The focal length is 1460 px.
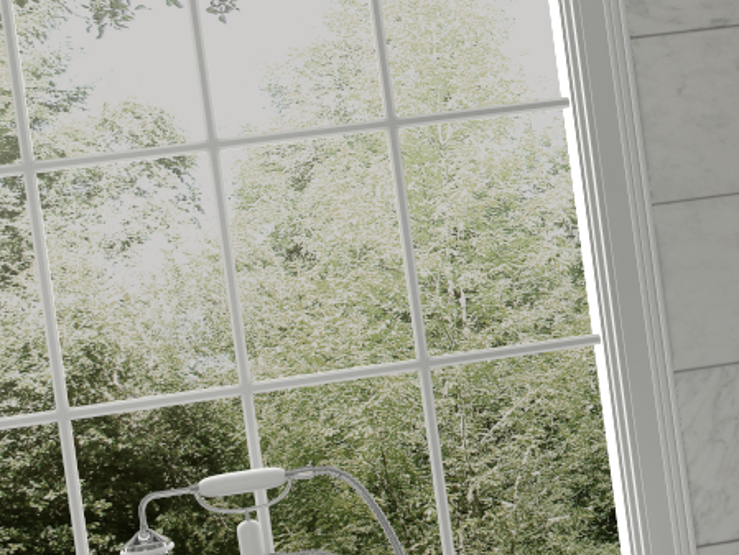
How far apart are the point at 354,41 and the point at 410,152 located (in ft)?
2.26

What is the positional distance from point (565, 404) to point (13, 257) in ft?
10.4

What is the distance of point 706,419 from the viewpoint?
3136 millimetres

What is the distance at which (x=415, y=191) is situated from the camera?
822 cm

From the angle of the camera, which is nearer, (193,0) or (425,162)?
(193,0)

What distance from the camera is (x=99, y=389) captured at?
26.7 ft

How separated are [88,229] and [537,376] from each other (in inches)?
103

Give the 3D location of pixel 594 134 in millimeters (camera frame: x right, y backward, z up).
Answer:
(486, -3117, 309)

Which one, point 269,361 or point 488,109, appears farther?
point 269,361

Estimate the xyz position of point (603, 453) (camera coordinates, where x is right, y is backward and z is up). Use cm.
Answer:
(134, -827, -101)

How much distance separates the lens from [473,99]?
27.0 ft

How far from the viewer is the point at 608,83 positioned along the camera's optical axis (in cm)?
312

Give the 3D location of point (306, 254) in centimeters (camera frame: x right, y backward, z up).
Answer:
(-34, -819, 13)

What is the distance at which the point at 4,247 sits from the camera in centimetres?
812

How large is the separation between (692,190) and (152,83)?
543cm

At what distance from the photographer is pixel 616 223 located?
3.12 meters

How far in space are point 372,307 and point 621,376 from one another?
5.11 metres

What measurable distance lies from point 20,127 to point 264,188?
16.7 feet

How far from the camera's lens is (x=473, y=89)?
822 centimetres

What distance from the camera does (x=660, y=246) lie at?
313cm
